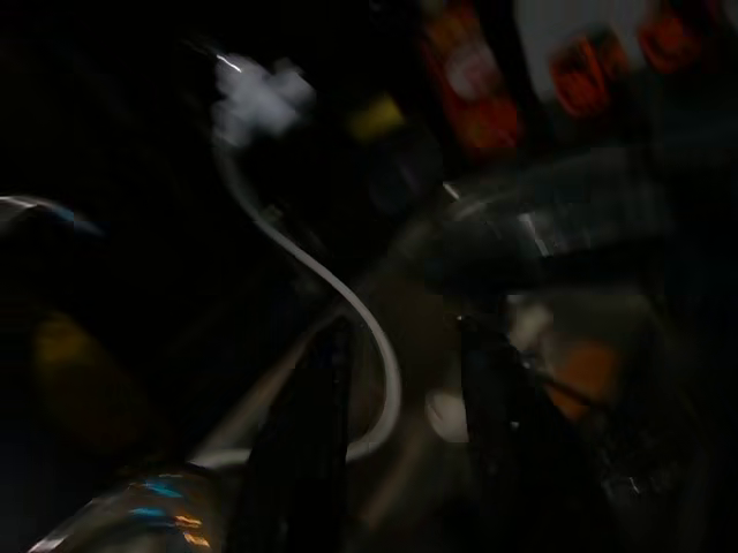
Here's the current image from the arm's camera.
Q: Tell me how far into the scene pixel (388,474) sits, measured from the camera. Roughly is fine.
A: 534 mm
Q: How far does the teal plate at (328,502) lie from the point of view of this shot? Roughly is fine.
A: I can't tell, because I don't see any teal plate.
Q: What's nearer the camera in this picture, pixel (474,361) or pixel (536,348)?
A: pixel (474,361)
